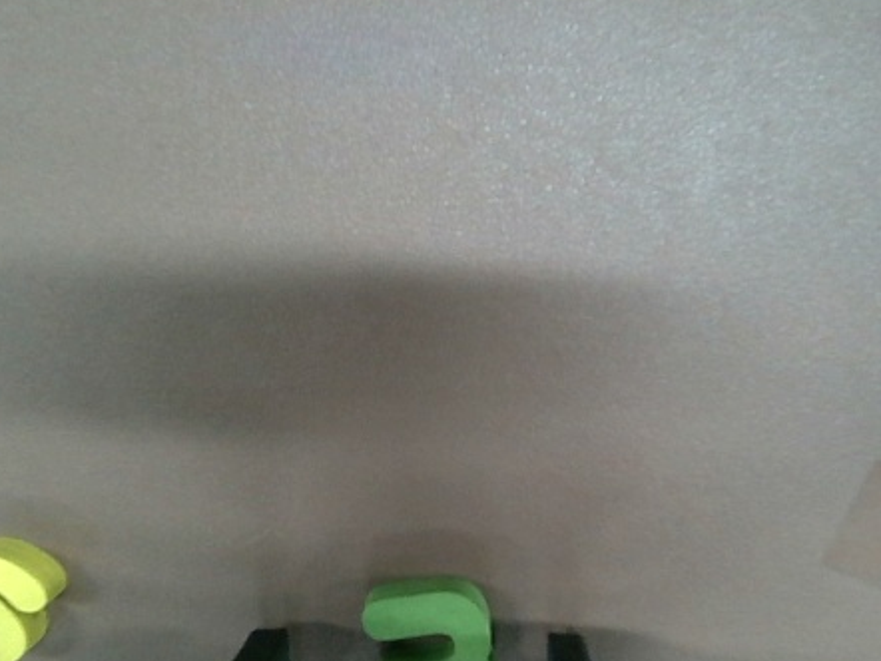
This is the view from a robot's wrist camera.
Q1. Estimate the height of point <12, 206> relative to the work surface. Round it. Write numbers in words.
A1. zero centimetres

